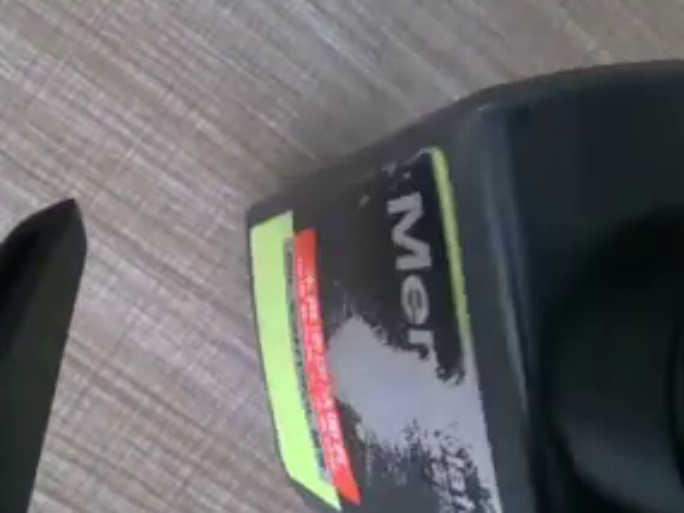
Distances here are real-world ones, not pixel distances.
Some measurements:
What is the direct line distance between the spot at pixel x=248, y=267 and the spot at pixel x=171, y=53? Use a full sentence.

Measured in 3D, the distance from the spot at pixel x=248, y=267 to the spot at pixel x=171, y=53 is 48 millimeters.

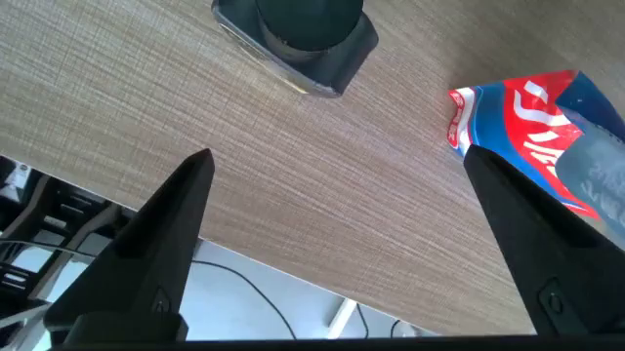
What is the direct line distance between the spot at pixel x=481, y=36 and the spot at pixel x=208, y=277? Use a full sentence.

Measured in 3D, the distance from the spot at pixel x=481, y=36 to the spot at pixel x=208, y=277 is 1016 millimeters.

